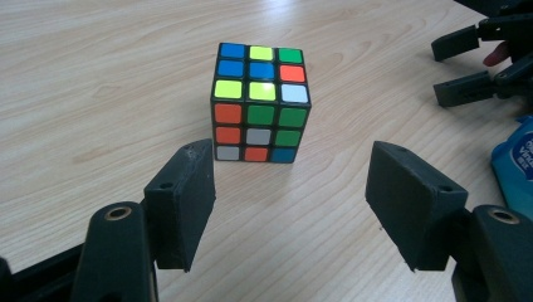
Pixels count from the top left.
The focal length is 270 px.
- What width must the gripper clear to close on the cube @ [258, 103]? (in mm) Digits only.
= 54
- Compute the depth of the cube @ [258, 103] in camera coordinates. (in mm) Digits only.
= 149
